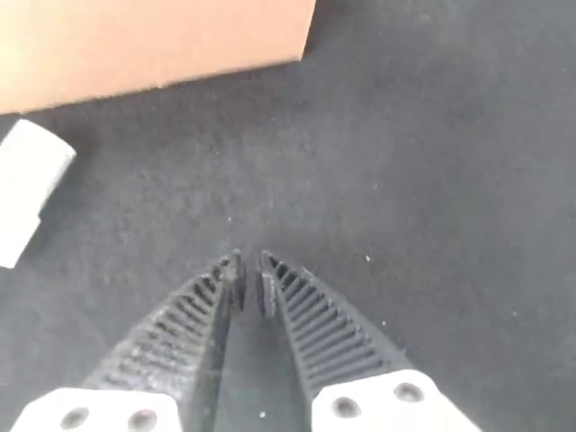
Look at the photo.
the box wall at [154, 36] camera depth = 12 centimetres
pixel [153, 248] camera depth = 14 centimetres
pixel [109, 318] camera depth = 13 centimetres
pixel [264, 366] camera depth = 13 centimetres
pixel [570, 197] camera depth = 15 centimetres
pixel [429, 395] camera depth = 8 centimetres
